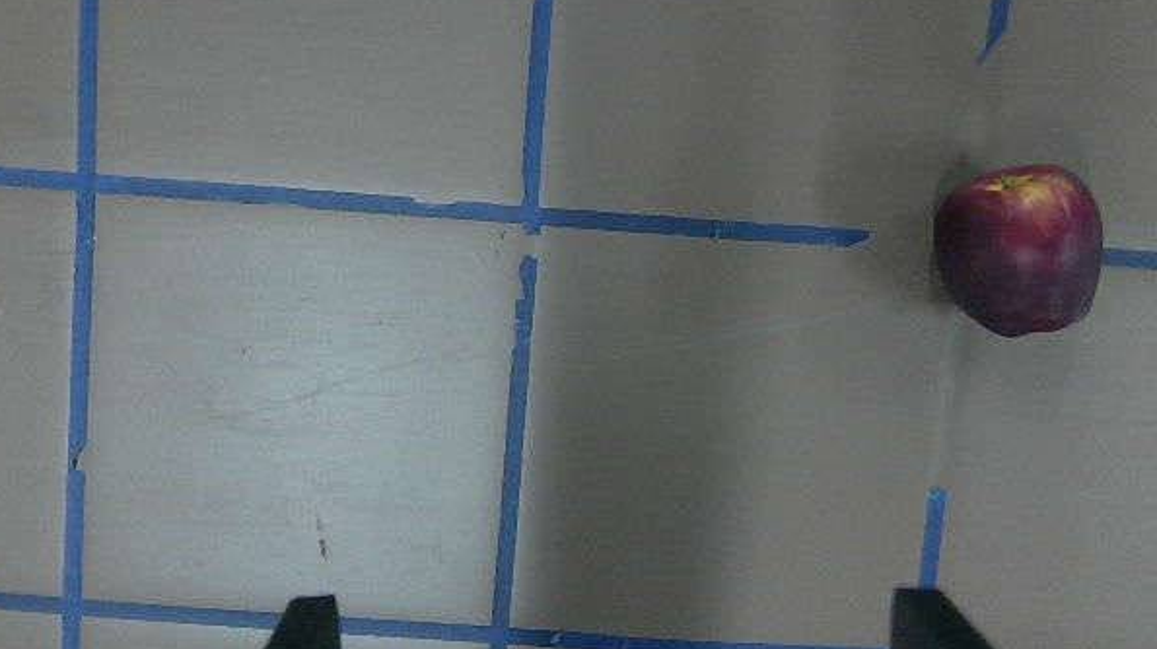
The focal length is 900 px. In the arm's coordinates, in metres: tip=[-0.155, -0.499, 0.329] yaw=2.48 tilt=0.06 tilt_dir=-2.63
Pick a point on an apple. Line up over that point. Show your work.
Apple: pixel (1016, 234)
Where the gripper would land: (553, 358)
Offset right in the picture ≈ 0.221 m
Offset up in the picture ≈ 0.064 m
Picture right, in the arm's axes = (cos(yaw), sin(yaw)) = (cos(2.48), sin(2.48)) = (-0.789, 0.614)
Picture up, in the arm's axes = (-sin(yaw), cos(yaw)) = (-0.614, -0.789)
Move = offset right · picture right + offset up · picture up = 0.221 · (-0.789, 0.614) + 0.064 · (-0.614, -0.789) = (-0.214, 0.085) m
New position = tip + move = (-0.155, -0.499) + (-0.214, 0.085) = (-0.369, -0.414) m
Distance to move = √((-0.214)² + 0.085²) = 0.230 m
Lined up before the move (within 0.02 m)? 0.230 ≥ 0.02, so no
